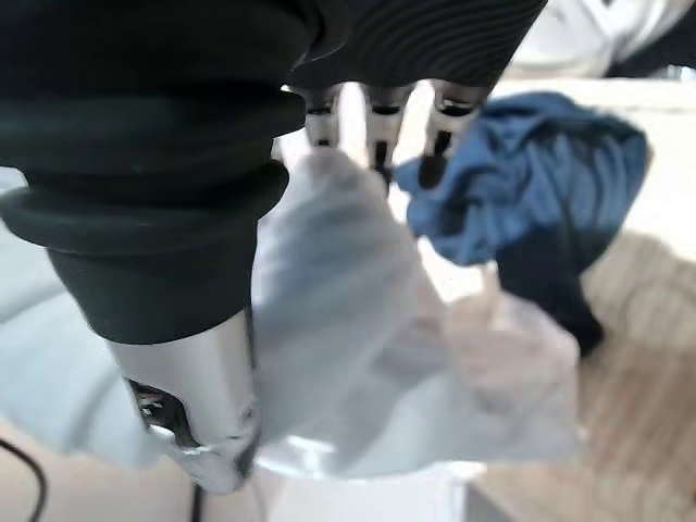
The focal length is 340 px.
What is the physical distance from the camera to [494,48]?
11.8 centimetres

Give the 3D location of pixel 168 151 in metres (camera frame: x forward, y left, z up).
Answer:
(0.060, 0.029, 0.022)

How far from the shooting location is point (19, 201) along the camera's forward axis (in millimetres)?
69

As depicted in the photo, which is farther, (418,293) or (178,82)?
(418,293)

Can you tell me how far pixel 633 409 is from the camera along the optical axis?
0.288 m

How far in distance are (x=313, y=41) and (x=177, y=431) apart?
4.83 inches

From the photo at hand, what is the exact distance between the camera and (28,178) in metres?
0.068

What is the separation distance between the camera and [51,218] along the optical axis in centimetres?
6.8

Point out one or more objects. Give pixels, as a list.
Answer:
- fabric (338,315)

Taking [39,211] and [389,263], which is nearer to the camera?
[39,211]

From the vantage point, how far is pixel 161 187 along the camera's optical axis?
0.068m

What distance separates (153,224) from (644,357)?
1.247 ft

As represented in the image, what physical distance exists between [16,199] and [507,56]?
5.96 inches

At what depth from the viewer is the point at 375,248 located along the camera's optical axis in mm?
136

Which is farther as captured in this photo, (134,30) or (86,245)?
(86,245)

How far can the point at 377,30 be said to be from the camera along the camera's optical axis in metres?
0.110

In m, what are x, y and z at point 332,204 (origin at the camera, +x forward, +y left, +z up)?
(0.153, 0.000, 0.032)

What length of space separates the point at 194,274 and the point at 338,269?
69 millimetres
